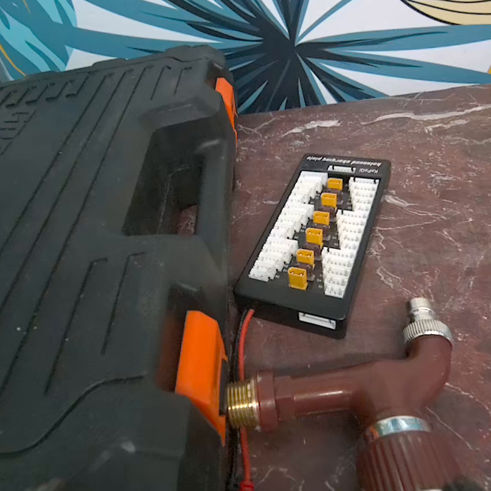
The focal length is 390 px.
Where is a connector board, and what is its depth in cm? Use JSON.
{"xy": [301, 272], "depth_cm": 22.7}
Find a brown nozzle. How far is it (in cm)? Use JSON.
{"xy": [386, 391], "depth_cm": 16.7}
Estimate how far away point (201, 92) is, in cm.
27.5
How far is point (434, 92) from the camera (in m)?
0.379
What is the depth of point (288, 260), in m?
0.238
